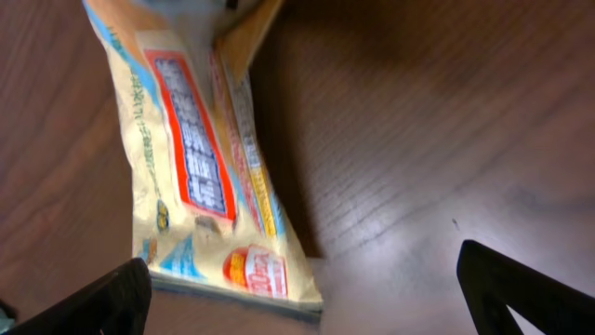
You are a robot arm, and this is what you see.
Input: The printed packet — how far ahead of the fingertips along the approach axis, in cm?
Output: 5.9 cm
Input: left or right to line up w/ the printed packet?
Output: left
